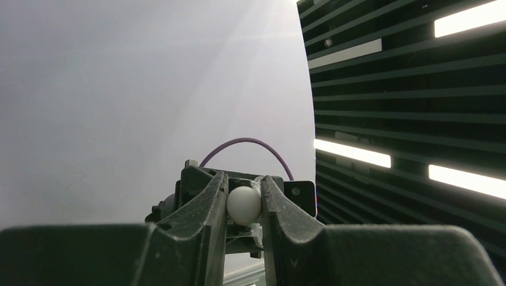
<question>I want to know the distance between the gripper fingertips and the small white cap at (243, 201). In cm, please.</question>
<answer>1.8 cm</answer>
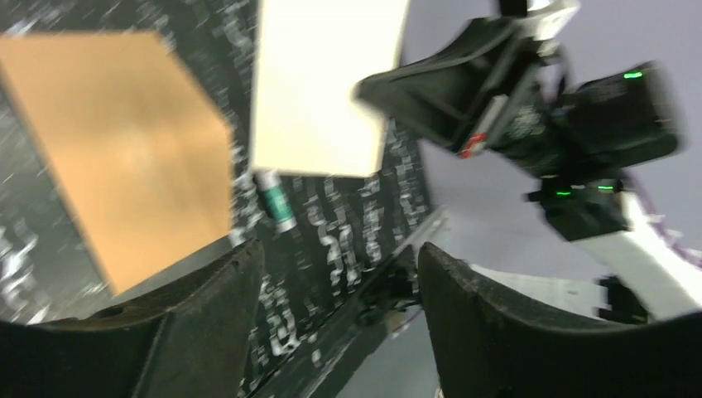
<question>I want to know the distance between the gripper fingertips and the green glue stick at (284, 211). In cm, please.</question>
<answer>31.9 cm</answer>
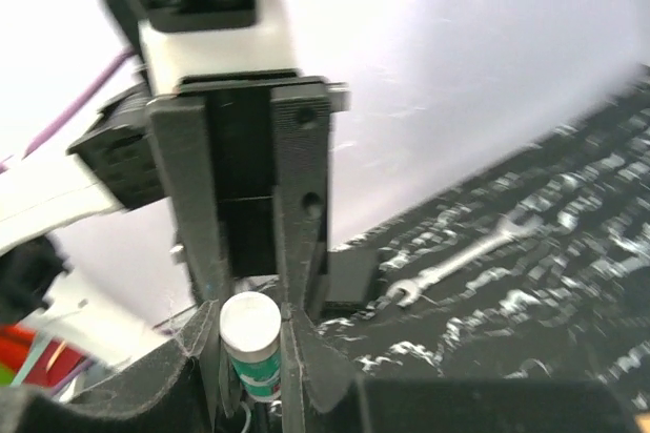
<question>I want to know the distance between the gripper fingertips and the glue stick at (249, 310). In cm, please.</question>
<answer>0.6 cm</answer>
